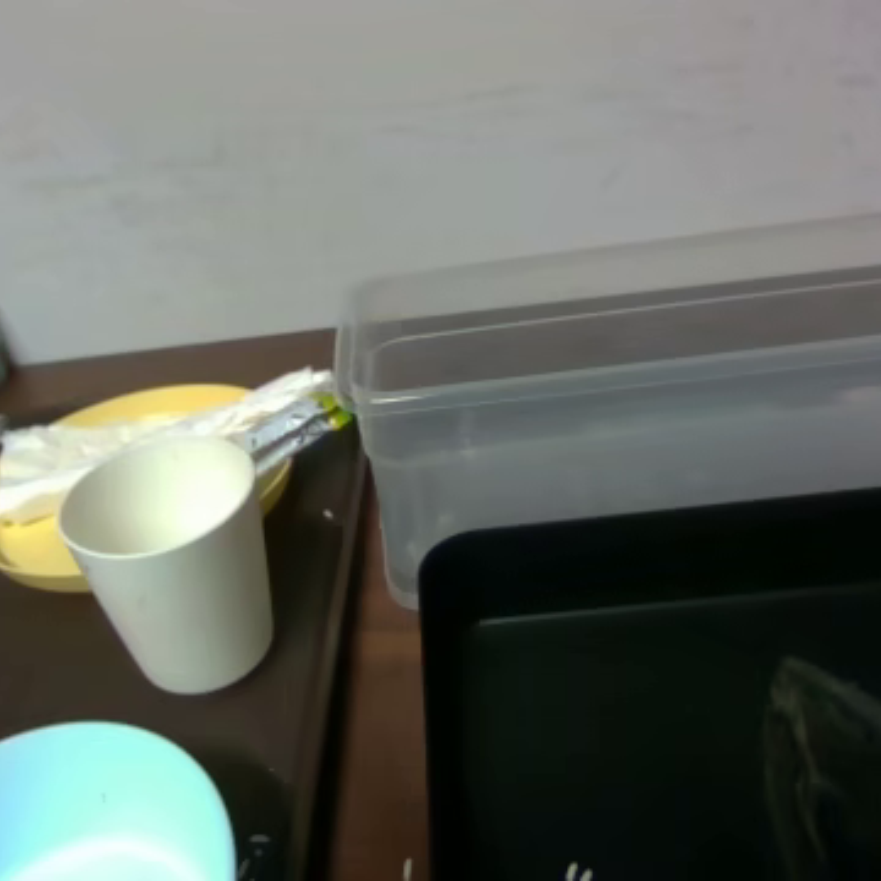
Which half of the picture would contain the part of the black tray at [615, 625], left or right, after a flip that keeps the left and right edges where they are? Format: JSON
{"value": "right"}
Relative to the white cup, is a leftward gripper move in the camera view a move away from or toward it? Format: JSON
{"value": "toward"}
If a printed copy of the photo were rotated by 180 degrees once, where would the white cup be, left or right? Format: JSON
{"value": "right"}
